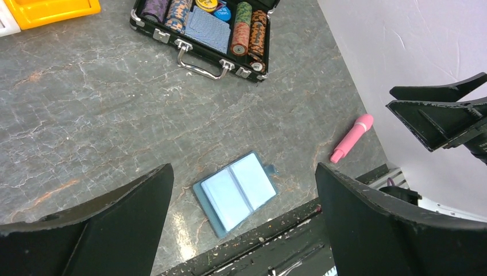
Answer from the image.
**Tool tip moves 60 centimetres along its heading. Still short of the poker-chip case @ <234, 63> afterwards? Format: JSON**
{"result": false}

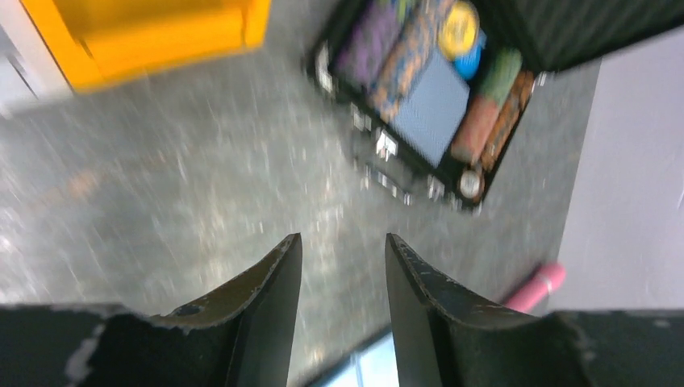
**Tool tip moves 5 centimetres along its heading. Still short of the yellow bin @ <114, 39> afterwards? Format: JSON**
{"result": true}

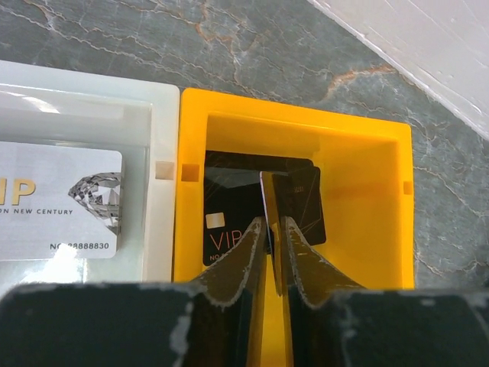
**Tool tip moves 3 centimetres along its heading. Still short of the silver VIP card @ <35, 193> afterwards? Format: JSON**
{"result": false}

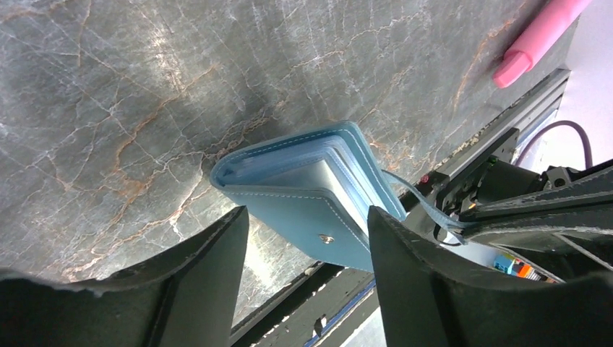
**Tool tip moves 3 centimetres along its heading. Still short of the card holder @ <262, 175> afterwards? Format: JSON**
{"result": false}

